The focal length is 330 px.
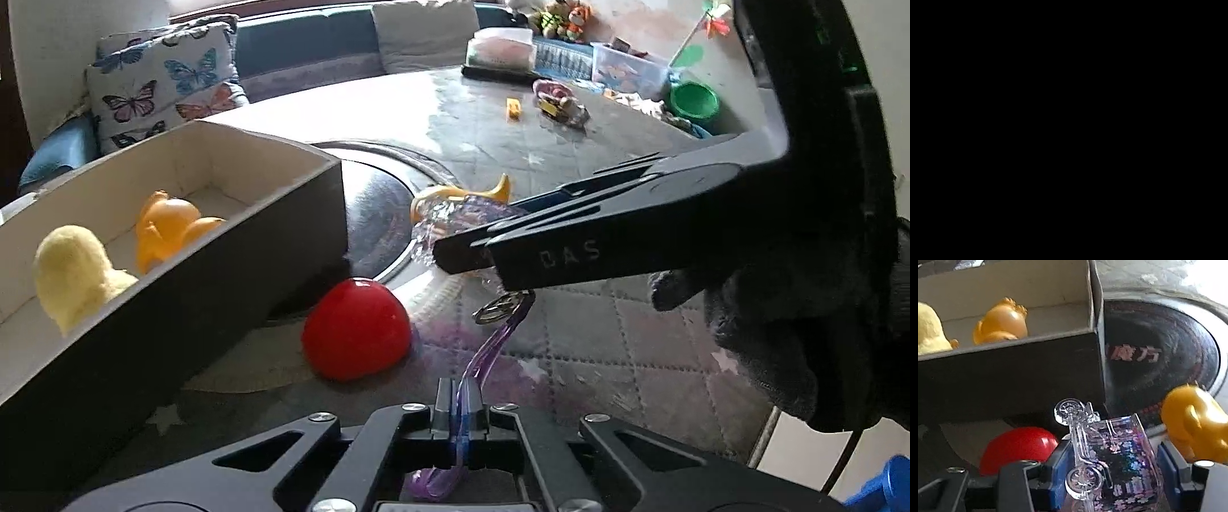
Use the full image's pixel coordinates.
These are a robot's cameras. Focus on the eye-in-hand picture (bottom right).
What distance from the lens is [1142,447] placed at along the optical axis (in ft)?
0.44

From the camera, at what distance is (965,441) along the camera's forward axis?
25.8 cm

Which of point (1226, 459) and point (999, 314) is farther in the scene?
point (999, 314)

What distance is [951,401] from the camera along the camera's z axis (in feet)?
0.85

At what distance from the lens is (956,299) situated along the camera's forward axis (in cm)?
40.0

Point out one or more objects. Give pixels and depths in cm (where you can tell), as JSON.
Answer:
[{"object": "yellow chick", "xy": [919, 329], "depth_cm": 26.3}, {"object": "box", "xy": [959, 372], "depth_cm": 23.6}, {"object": "clear charm", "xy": [1115, 461]}]

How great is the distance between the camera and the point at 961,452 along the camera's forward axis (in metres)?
0.25

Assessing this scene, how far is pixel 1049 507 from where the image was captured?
97 mm

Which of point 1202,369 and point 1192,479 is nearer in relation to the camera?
point 1192,479

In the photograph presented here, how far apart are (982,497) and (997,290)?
0.34m

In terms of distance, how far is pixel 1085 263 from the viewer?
1.208ft

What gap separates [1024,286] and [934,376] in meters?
0.20

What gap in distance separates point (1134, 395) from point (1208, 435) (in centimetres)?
9.9

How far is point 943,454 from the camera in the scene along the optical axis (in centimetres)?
25.0

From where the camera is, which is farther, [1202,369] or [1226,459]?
[1202,369]

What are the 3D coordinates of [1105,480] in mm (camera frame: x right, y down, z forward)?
(12, 38, 128)

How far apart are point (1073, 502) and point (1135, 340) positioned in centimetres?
23.9

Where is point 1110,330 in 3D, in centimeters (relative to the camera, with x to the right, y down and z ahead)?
(4.1, -6.1, 36.0)
